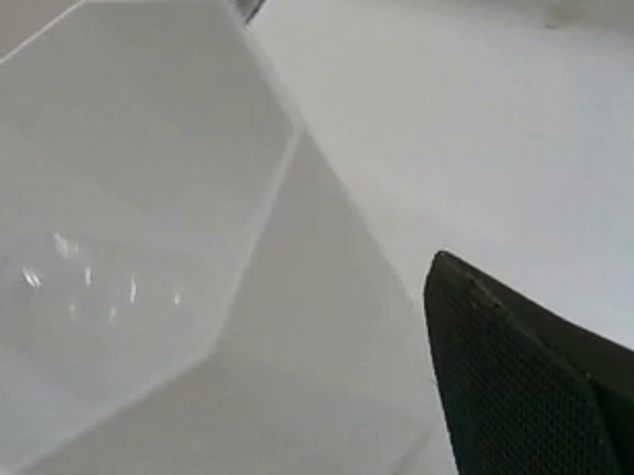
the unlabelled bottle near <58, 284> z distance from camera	44.2 centimetres
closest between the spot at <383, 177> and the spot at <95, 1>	the spot at <95, 1>
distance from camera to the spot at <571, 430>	9.5 centimetres
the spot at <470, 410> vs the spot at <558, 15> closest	the spot at <470, 410>
